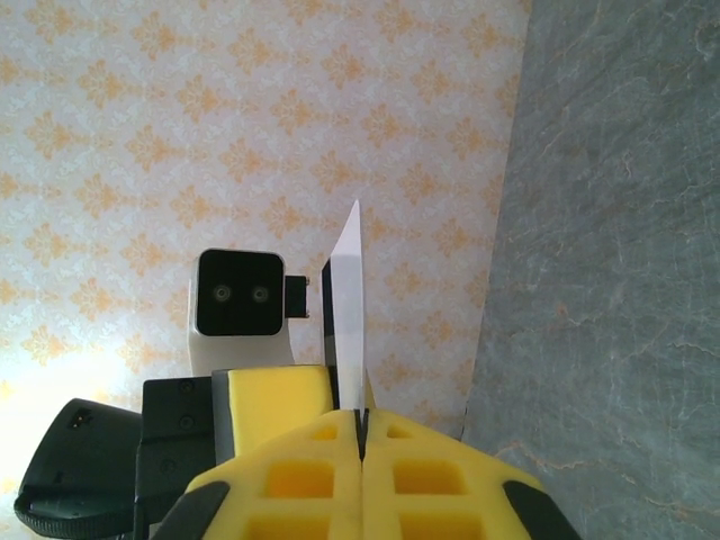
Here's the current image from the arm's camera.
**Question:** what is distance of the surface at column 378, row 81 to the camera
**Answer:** Its depth is about 60.4 cm.

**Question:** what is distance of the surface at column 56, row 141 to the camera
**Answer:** Its depth is about 56.8 cm.

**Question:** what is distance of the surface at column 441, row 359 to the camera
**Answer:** Its depth is about 67.1 cm.

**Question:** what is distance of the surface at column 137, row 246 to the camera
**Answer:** Its depth is about 59.9 cm.

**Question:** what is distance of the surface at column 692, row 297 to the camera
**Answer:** Its depth is about 27.1 cm.

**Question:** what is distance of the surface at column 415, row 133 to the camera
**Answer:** Its depth is about 61.9 cm.

